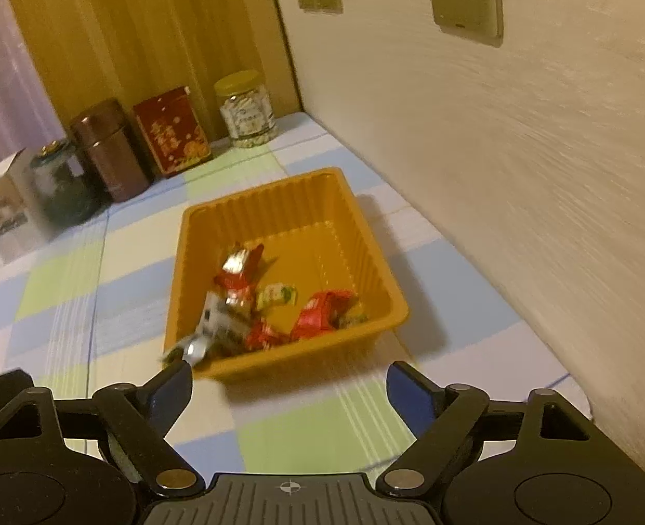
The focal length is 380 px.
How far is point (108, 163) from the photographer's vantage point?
63.8cm

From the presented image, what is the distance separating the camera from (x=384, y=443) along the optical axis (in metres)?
0.29

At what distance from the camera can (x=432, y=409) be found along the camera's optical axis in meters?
0.10

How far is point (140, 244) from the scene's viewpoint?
1.876 feet

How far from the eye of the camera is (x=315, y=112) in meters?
0.77

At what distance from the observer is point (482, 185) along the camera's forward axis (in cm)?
34.9

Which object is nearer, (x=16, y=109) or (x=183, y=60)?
(x=183, y=60)

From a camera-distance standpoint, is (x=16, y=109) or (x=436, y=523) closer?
(x=436, y=523)

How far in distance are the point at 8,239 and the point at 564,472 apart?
86.9 cm

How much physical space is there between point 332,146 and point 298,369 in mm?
444

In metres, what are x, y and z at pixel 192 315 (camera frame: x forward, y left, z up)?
(0.374, 0.130, -0.053)

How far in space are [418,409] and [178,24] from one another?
2.566ft

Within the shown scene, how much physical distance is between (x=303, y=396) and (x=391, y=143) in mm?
344

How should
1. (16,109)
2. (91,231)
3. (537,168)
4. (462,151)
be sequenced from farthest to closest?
(16,109), (91,231), (462,151), (537,168)

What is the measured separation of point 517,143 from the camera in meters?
0.28

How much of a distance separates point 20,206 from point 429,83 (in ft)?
2.35

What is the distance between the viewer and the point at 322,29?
54.3 cm

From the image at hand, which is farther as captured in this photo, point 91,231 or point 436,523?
point 91,231

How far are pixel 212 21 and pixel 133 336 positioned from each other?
608 millimetres

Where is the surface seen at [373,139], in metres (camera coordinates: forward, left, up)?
(0.551, -0.077, 0.179)

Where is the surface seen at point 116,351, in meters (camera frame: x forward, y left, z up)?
(0.411, 0.245, -0.107)

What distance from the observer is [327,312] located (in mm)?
373

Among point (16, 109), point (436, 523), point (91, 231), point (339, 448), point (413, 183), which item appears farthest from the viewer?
point (16, 109)
